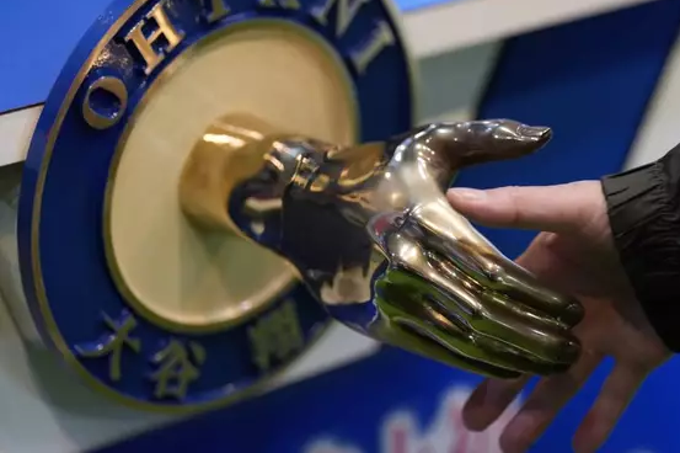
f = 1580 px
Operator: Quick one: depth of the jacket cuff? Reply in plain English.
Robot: The jacket cuff lies at roughly 87.9cm from the camera.
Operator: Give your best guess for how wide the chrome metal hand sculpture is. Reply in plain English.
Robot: A gripper closing on the chrome metal hand sculpture needs an opening of about 11.3cm.
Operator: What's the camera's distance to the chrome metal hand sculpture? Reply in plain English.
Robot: Seen from the camera, the chrome metal hand sculpture lies at a depth of 77.6cm.
